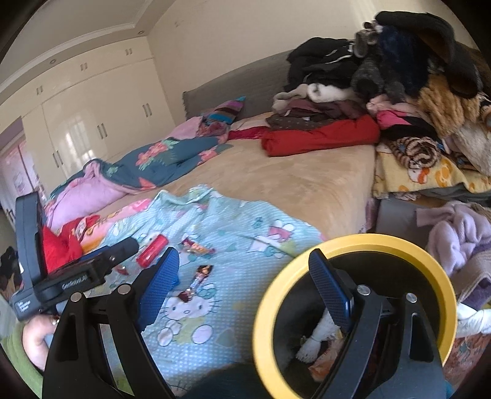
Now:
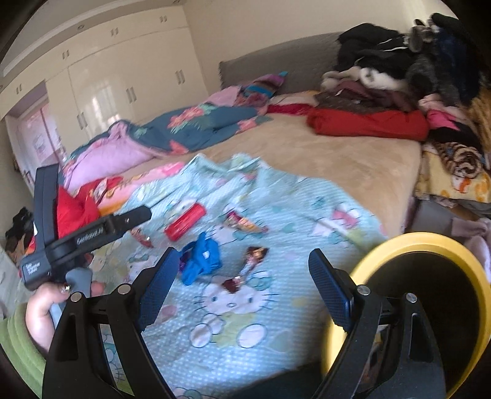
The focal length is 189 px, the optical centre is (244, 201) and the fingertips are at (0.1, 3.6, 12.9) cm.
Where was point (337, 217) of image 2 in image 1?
[273, 233]
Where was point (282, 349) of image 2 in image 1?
[228, 344]
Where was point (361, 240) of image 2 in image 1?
[293, 250]
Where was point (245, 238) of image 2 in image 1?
[196, 260]
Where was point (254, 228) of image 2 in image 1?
[204, 251]
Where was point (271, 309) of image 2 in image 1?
[215, 313]
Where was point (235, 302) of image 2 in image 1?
[189, 309]
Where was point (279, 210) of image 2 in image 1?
[223, 233]
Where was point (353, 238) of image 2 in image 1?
[285, 250]
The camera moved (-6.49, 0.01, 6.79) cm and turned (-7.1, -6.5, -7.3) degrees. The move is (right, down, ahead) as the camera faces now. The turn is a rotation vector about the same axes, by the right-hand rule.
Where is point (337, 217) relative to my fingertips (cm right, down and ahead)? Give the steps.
Same point in image 1: (273, 233)
Lens distortion: too large to triangulate
Depth by eye ~ 28.5 cm
Right of the camera ~ 15.5 cm
Down from the camera ~ 2.6 cm
Offset = (right, down, depth) - fingertips = (15.5, 2.6, 28.5) - (0.1, 3.6, 12.9) = (15.4, -1.0, 15.6) cm
If I closed now, would that point be between the fingertips? no
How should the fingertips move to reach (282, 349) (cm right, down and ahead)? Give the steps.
Same point in image 1: (228, 344)
Lens distortion: too large to triangulate
Depth by eye ~ 16.3 cm
Right of the camera ~ 4.4 cm
Down from the camera ~ 16.9 cm
Offset = (right, down, depth) - fingertips = (4.4, 16.9, 16.3) - (0.1, 3.6, 12.9) = (4.3, 13.3, 3.4) cm
If I closed now, would that point be between the fingertips? no
